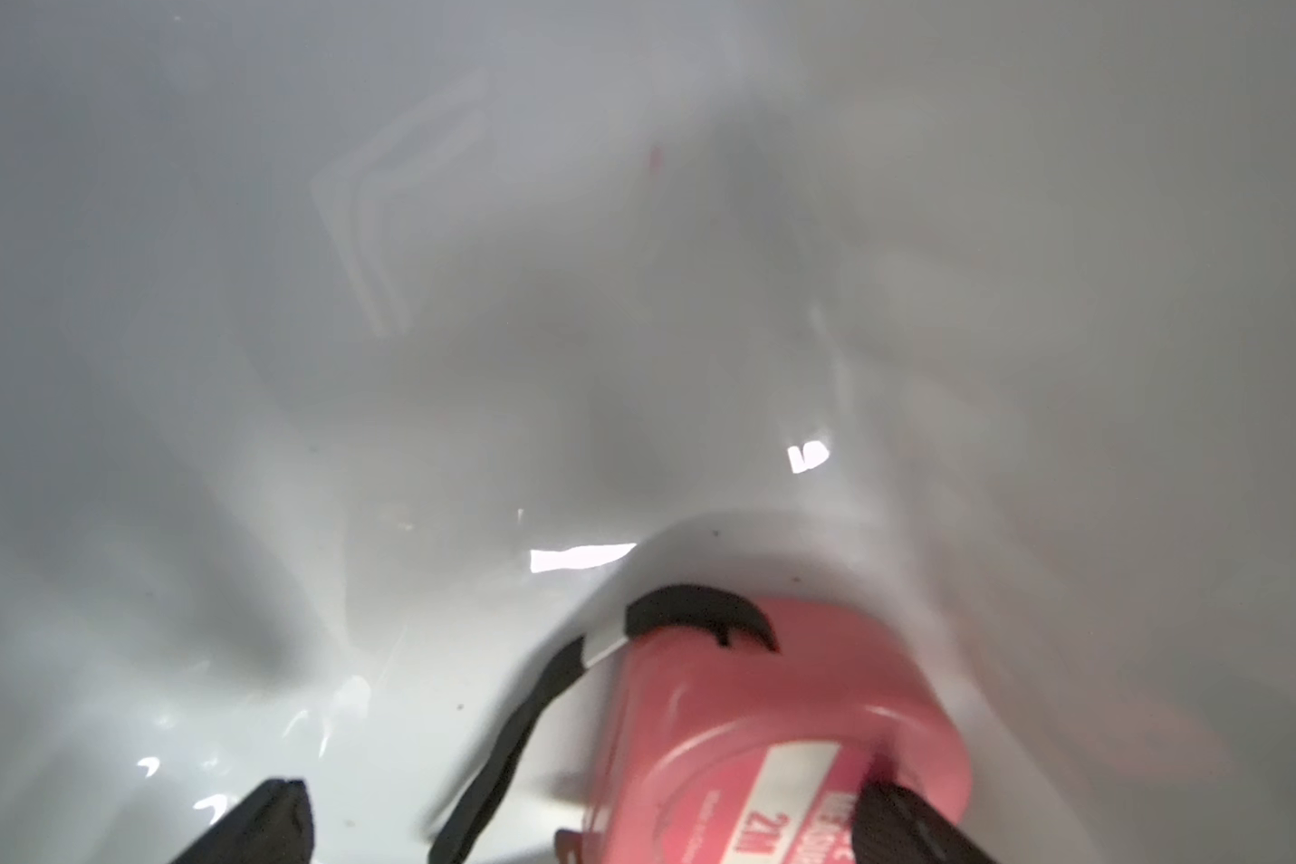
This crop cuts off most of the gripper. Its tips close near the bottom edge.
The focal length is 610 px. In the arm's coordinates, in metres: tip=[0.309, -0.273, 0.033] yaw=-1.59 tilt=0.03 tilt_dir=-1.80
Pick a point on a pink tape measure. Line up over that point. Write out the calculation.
Pink tape measure: pixel (761, 778)
Going straight down, the gripper lands at: (583, 745)
Gap right in the picture ≈ 0.026 m
Gap up in the picture ≈ 0.009 m (as if seen from straight overhead; perspective puts the point's pixel below the landing spot)
Picture right, in the arm's axes = (cos(yaw), sin(yaw)) = (cos(-1.59), sin(-1.59)) = (-0.019, -1.000)
Picture up, in the arm's axes = (-sin(yaw), cos(yaw)) = (1.000, -0.019)
Move = gap right * picture right + gap up * picture up = 0.026 * (-0.019, -1.000) + 0.009 * (1.000, -0.019) = (0.009, -0.026) m
Target = tip + move = (0.309, -0.273) + (0.009, -0.026) = (0.318, -0.299) m
Distance to move = sqrt(0.009^2 + (-0.026)^2) = 0.028 m
Lined up to begin with (within 0.02 m)? 0.028 >= 0.02, so no
